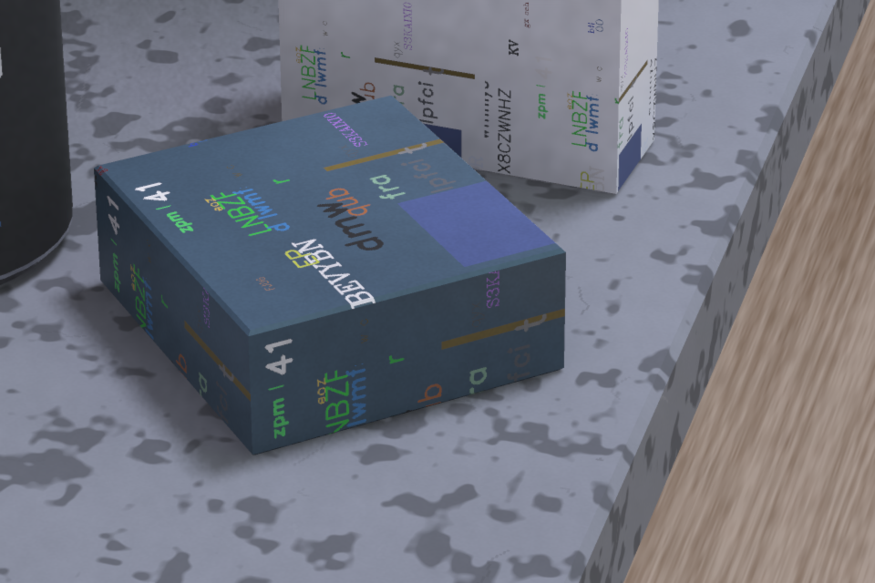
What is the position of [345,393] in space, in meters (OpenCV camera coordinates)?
(-0.018, 0.020, 0.711)

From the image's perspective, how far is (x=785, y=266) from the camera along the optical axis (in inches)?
89.28

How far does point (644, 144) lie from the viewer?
2.670 feet

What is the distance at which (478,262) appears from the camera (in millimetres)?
716

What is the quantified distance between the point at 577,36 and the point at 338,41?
0.190 ft

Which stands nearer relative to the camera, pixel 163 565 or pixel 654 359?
pixel 163 565

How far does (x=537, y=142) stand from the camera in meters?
0.80

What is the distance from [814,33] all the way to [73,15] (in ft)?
0.60

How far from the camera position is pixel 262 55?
0.86m

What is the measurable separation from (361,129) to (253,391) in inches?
3.44

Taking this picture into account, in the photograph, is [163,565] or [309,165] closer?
[163,565]

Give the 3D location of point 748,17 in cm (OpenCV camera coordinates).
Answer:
(7.7, -6.7, 87.8)

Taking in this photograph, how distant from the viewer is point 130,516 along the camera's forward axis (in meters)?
0.69

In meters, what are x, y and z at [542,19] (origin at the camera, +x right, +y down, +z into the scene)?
(0.023, -0.060, 0.784)

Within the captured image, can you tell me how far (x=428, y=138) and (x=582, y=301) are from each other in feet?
0.16

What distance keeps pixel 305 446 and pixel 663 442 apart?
0.08m

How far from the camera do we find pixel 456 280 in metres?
0.71

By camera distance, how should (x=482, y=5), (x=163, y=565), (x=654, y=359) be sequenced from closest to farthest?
(x=163, y=565)
(x=654, y=359)
(x=482, y=5)

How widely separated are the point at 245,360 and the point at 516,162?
128 mm

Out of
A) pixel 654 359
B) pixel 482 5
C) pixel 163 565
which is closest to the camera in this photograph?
pixel 163 565

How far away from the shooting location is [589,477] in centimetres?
70.1

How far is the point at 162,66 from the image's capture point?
0.86m
